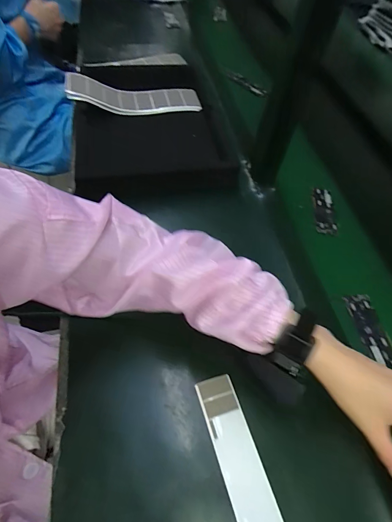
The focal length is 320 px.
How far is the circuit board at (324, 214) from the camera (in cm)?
61.5
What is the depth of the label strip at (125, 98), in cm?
72.9
